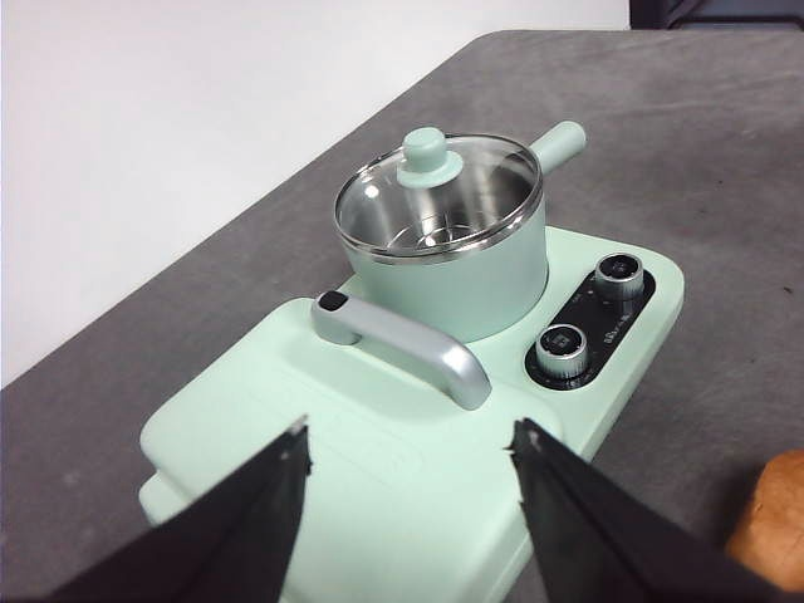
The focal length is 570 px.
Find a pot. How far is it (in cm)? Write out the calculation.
Location: (472, 212)
Opposite edges: (346, 183), (544, 239)
Apparent span = √((544 − 346)² + (239 − 183)²) = 206 px
Real span ≈ 16.7 cm
Depth = focal length × real span ÷ apparent span = 570 × 16.7 ÷ 206 = 46.2 cm
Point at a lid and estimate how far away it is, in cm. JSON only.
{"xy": [395, 214], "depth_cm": 49.0}
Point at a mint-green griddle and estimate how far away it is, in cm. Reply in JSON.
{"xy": [411, 518], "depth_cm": 30.2}
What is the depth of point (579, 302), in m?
0.420
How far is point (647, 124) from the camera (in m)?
0.691
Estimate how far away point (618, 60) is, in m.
0.840
